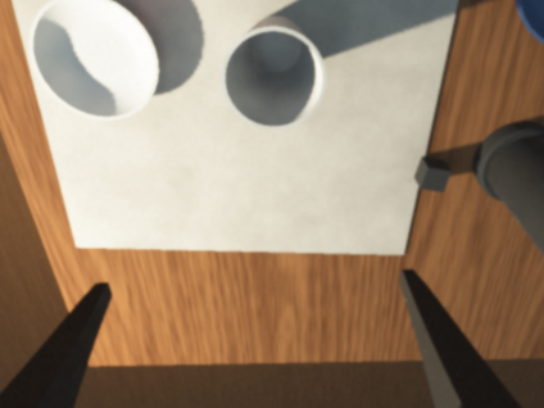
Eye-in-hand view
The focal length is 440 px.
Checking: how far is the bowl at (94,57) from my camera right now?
Approximately 42.7 cm.
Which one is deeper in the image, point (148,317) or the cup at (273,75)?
Point (148,317) lies farther out.
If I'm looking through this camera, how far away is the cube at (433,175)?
The depth is 46.2 cm.
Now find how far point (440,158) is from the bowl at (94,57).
Looks like 37.3 cm.
